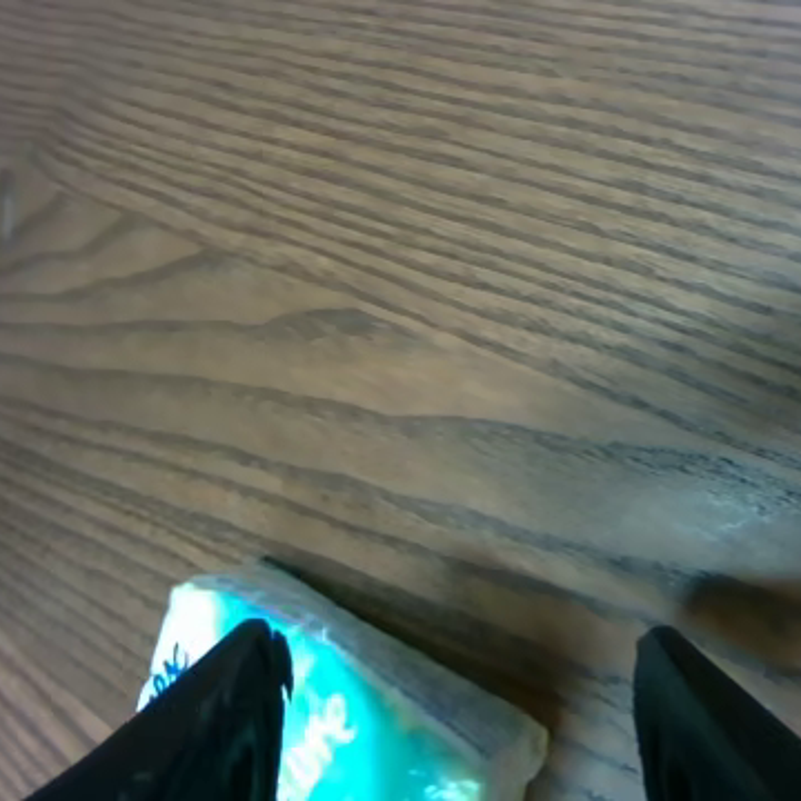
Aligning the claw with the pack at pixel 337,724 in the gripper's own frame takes 2.2 cm left and 2.5 cm down.
